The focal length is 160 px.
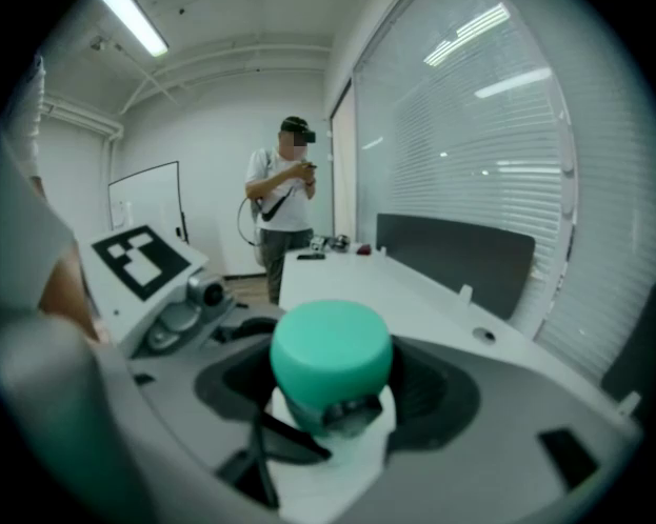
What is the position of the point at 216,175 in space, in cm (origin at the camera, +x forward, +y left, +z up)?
(191.3, 169.0, 130.2)

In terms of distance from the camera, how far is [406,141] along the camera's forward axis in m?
0.620

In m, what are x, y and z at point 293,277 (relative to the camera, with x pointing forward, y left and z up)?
(0.686, 0.154, -0.068)

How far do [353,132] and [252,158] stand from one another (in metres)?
1.022

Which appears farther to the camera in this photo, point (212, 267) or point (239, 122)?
point (212, 267)

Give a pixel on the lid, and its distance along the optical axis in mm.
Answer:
(330, 347), 56 mm

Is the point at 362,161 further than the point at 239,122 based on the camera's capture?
No

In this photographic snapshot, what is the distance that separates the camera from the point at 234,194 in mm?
2067

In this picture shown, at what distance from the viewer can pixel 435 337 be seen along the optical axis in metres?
0.317

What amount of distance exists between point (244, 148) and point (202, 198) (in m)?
0.993

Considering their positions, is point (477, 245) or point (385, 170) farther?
point (385, 170)

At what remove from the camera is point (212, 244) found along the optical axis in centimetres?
223.0

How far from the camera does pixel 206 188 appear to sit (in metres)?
1.943

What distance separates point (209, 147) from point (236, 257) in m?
1.800

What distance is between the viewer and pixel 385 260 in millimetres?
863

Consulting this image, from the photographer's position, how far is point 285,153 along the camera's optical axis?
2.991ft

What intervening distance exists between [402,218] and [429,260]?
0.827ft

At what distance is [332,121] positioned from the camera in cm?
178.8
